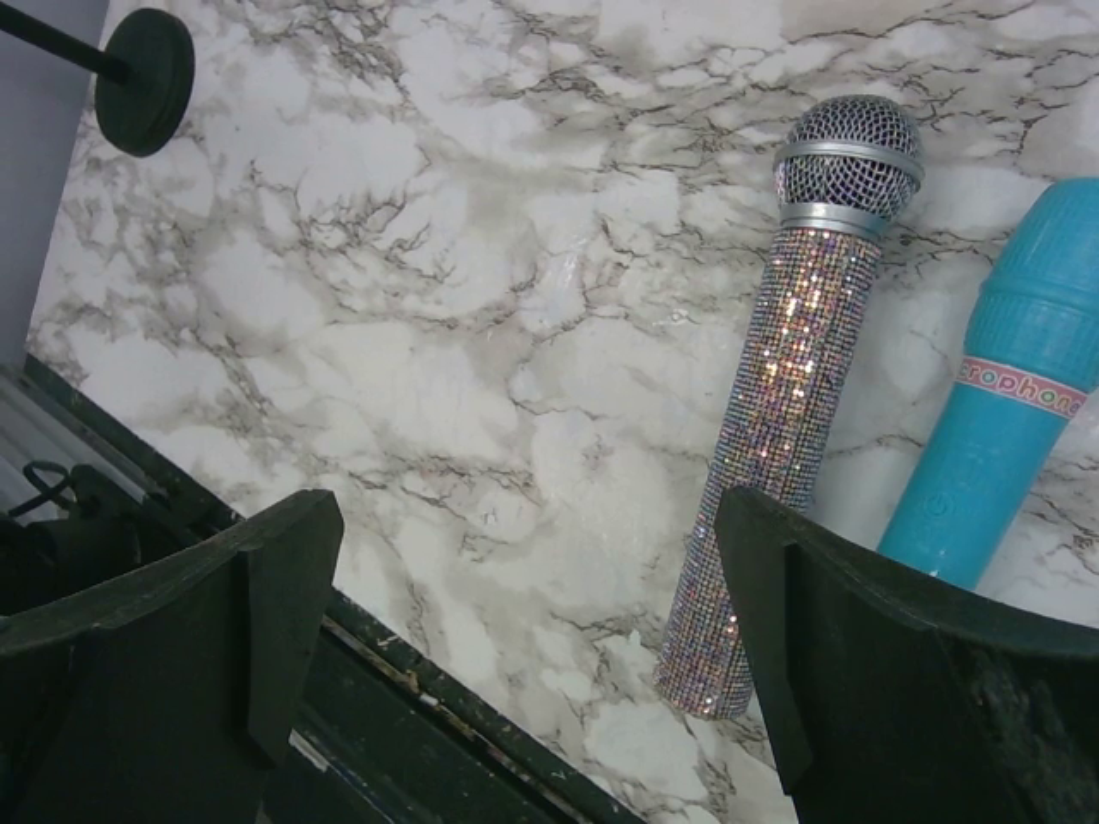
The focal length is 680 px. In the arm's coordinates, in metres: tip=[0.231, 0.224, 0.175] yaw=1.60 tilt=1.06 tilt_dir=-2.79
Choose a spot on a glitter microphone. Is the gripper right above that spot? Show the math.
Glitter microphone: pixel (794, 412)
Going straight down, the gripper lands at: (727, 494)
Gap right in the image ≈ 0.037 m
Gap up in the image ≈ 0.029 m
Image right, in the arm's axes = (cos(yaw), sin(yaw)) = (cos(1.60), sin(1.60)) = (-0.029, 1.000)
Image up, in the arm's axes = (-sin(yaw), cos(yaw)) = (-1.000, -0.029)
Move = gap right × image right + gap up × image up = 0.037 × (-0.029, 1.000) + 0.029 × (-1.000, -0.029) = (-0.030, 0.036) m
Target = tip + move = (0.231, 0.224) + (-0.030, 0.036) = (0.201, 0.260) m
Distance to move = √((-0.030)² + 0.036²) = 0.047 m
Lined up (within 0.02 m)? 0.047 ≥ 0.02, so no
